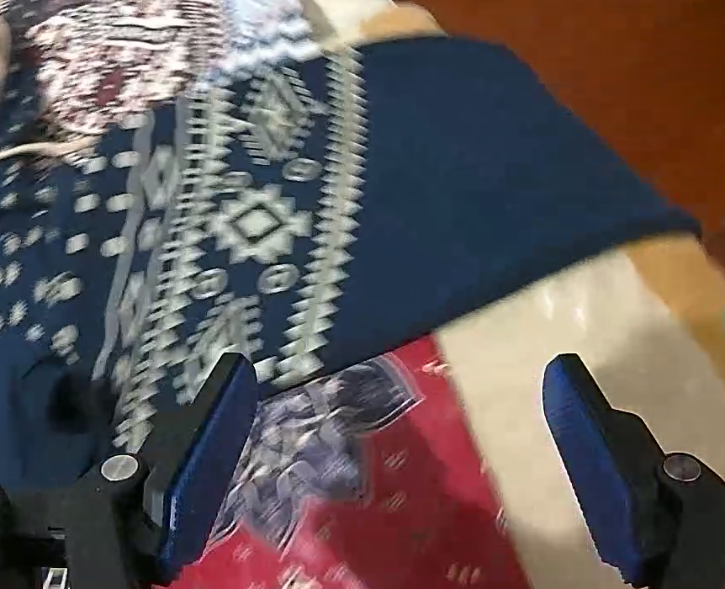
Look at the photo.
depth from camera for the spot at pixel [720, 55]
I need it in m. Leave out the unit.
0.639
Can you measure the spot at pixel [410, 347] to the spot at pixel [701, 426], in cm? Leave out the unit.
9.0
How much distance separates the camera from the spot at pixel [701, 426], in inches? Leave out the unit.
4.9
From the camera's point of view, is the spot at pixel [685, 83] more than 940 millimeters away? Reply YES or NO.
NO
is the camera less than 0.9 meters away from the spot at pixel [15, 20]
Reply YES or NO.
YES
